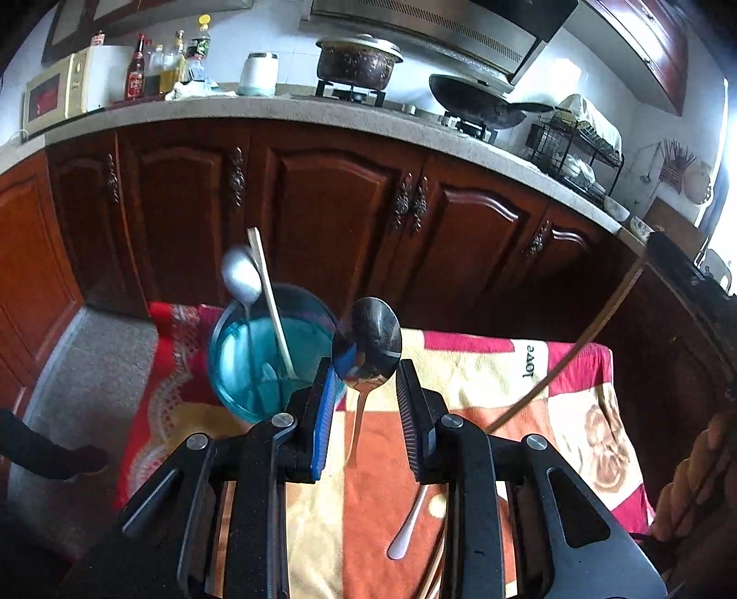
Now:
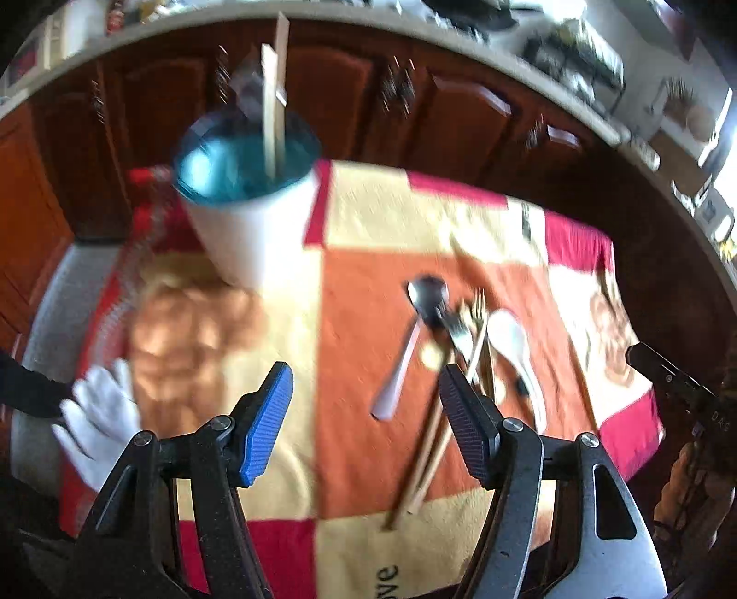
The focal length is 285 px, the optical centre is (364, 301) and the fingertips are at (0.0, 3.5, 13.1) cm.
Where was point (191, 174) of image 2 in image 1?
[223, 364]
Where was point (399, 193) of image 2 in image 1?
[415, 354]
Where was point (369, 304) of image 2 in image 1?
[385, 467]
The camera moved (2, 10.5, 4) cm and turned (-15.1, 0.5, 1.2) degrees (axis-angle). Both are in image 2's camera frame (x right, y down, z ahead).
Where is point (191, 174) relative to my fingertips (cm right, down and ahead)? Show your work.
Match in image 1: (223, 364)
Lens distortion: too large to triangulate
Estimated depth ≈ 18.8 cm
Right of the camera ≈ -14.4 cm
Down from the camera ≈ -10.5 cm
From the fingertips = (right, down, depth) - fingertips = (-14.4, -10.5, 18.8) - (0.0, 3.5, 13.1) = (-14.4, -14.0, 5.7) cm
Would the fingertips close on that exact spot? no
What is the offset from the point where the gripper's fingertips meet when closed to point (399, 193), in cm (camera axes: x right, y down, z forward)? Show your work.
Match in image 1: (415, 354)
Lens distortion: too large to triangulate
Estimated depth ≈ 33.5 cm
Right of the camera ≈ 4.3 cm
Down from the camera ≈ -13.4 cm
From the fingertips = (right, down, depth) - fingertips = (4.3, -13.4, 33.5) - (0.0, 3.5, 13.1) = (4.3, -16.9, 20.4) cm
Would the fingertips close on that exact spot? no
